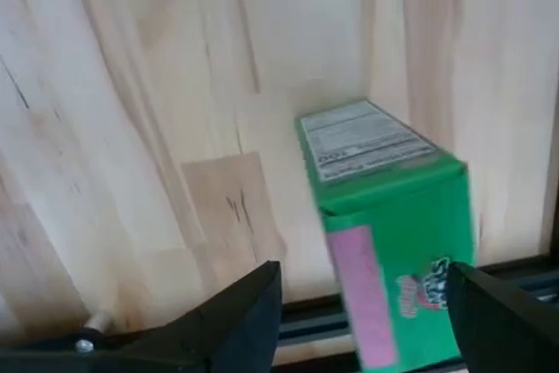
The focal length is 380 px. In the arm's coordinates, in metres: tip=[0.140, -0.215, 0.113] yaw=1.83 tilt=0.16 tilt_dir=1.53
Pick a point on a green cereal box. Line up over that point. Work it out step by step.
Green cereal box: pixel (404, 271)
Where the gripper would land: (361, 264)
Error right in the picture ≈ 0.014 m
Error up in the picture ≈ -0.004 m
Picture right, in the arm's axes = (cos(yaw), sin(yaw)) = (cos(1.83), sin(1.83)) = (-0.256, 0.967)
Picture up, in the arm's axes = (-sin(yaw), cos(yaw)) = (-0.967, -0.256)
Move = error right · picture right + error up · picture up = 0.014 · (-0.256, 0.967) + (-0.004) · (-0.967, -0.256) = (0.000, 0.015) m
Target = tip + move = (0.140, -0.215) + (0.000, 0.015) = (0.140, -0.200) m
Length of the move = √(0.000² + 0.015²) = 0.015 m
Already lined up (within 0.02 m)? 0.015 < 0.02, so yes
